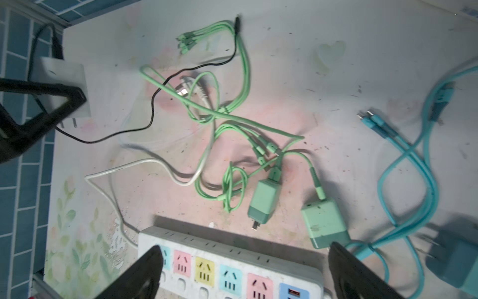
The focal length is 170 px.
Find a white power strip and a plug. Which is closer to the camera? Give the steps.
White power strip: at (208, 269), depth ≈ 24.4 cm
Plug: at (326, 226), depth ≈ 19.0 cm
Comparison: 19.0 < 24.4
Closer to the camera: plug
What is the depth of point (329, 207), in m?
0.19
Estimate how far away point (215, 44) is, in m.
0.28
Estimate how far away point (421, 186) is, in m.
0.18
